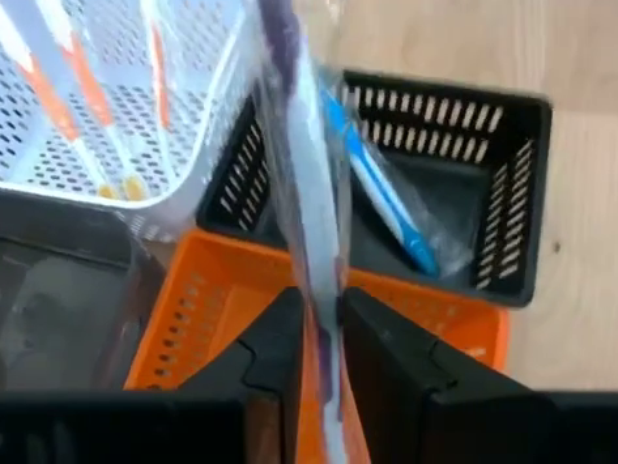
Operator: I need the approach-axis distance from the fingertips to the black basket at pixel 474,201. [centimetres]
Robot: 14.1 cm
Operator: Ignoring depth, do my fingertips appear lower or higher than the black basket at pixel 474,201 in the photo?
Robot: Lower
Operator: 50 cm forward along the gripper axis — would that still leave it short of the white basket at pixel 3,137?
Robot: No
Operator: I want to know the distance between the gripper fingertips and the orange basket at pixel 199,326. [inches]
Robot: 5.4 in
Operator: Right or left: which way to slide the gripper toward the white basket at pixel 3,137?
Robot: Left
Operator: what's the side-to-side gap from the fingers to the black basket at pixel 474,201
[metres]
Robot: Right: 0.104 m
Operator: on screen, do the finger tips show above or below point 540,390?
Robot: Above
